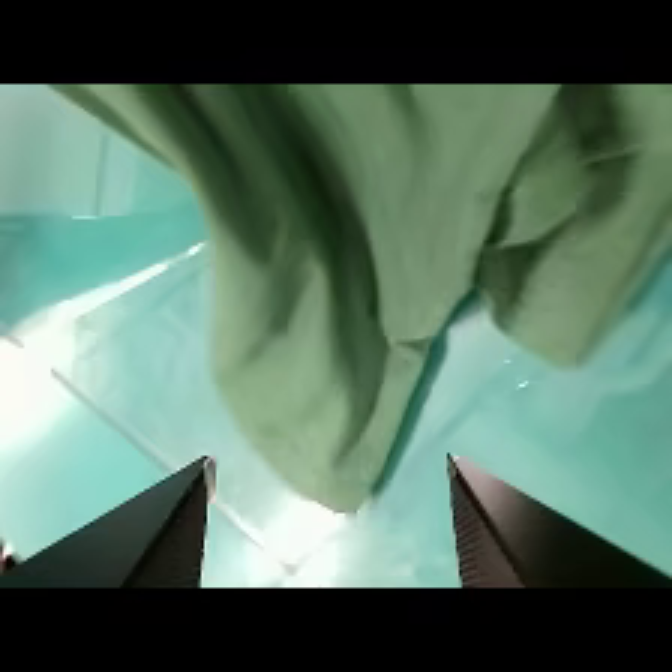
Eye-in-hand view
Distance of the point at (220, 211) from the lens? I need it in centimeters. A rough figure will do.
27 cm
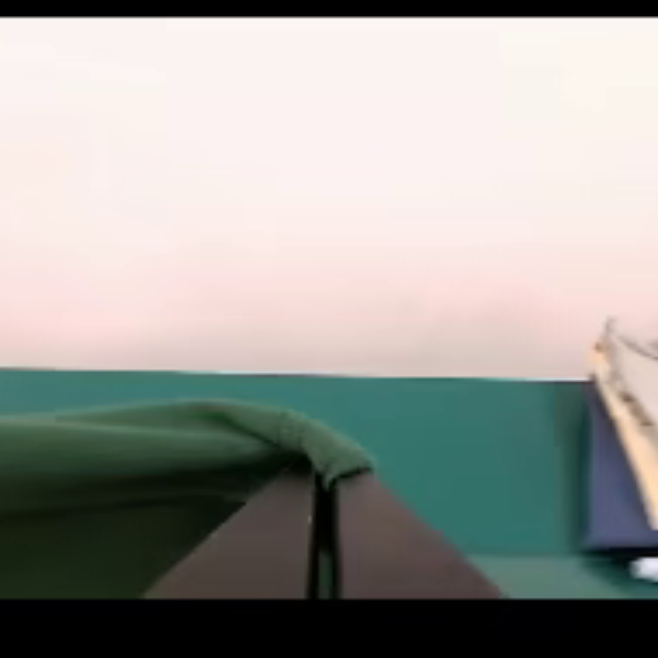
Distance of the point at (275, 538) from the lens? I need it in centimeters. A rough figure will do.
12 cm
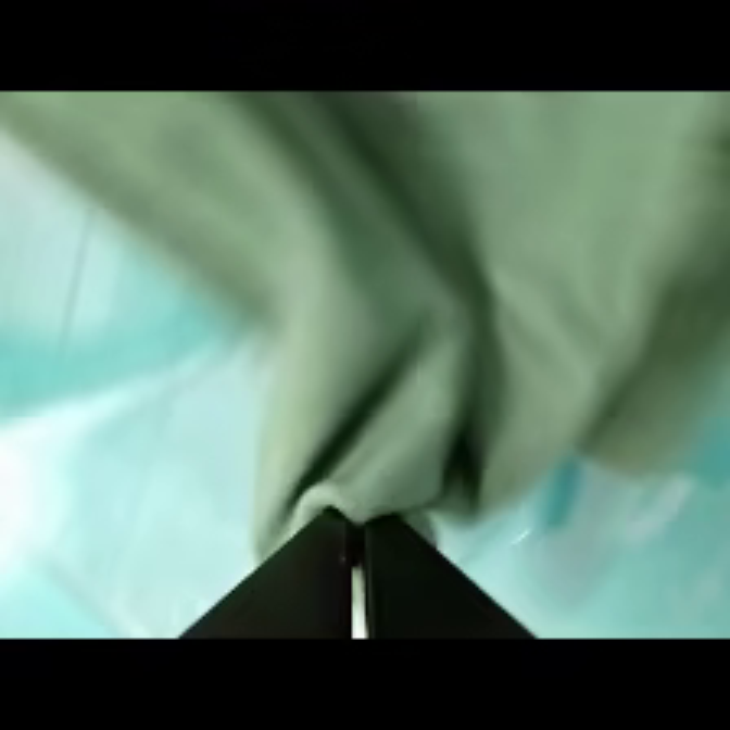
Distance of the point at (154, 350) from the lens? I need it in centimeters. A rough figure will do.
31 cm
